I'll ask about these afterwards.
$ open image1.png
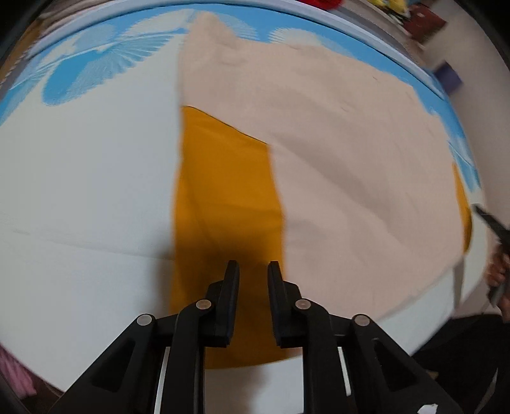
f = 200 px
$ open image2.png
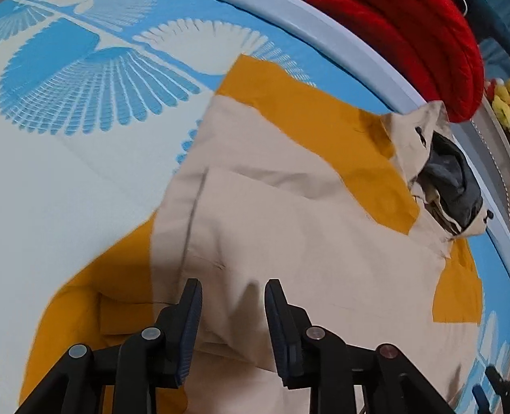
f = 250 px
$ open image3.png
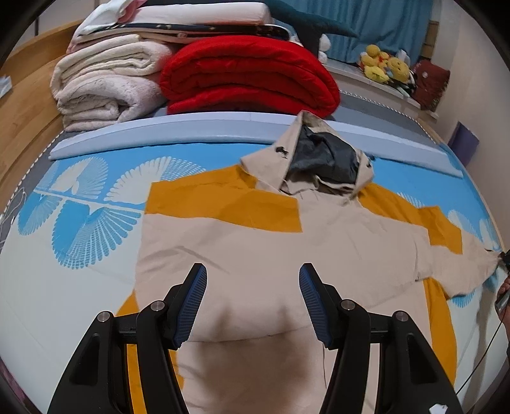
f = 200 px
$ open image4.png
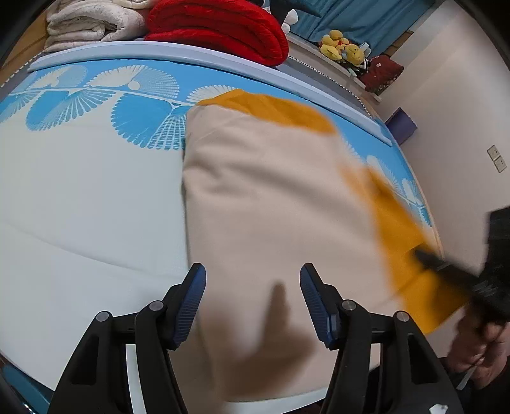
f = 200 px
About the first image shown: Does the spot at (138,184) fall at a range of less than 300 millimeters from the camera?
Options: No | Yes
Yes

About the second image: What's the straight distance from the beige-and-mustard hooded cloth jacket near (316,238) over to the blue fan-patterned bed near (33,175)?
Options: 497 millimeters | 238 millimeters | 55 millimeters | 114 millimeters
238 millimeters

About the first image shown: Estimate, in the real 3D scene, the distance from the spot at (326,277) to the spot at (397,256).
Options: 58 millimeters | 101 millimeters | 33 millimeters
101 millimeters

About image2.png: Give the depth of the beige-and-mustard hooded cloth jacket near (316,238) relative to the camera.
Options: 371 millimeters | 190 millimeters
190 millimeters

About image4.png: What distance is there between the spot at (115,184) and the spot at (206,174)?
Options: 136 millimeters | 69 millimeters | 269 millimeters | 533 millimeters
136 millimeters

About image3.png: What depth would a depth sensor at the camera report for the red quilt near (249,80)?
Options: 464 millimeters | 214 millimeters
464 millimeters

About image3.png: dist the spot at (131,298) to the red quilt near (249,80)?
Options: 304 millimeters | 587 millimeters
587 millimeters

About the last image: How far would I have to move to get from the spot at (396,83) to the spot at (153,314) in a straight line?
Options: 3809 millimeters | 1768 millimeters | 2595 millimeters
1768 millimeters

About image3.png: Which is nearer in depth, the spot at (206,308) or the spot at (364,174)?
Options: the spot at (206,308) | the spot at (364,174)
the spot at (206,308)

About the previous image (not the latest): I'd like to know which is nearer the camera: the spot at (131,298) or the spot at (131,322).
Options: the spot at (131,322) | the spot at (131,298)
the spot at (131,322)

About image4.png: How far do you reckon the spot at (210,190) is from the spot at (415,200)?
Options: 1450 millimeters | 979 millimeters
979 millimeters

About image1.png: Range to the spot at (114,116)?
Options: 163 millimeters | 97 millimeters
163 millimeters

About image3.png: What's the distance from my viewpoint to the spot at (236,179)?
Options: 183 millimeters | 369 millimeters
369 millimeters

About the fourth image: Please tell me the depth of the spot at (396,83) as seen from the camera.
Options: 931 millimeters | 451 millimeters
931 millimeters

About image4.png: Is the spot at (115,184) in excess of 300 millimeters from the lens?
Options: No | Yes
No

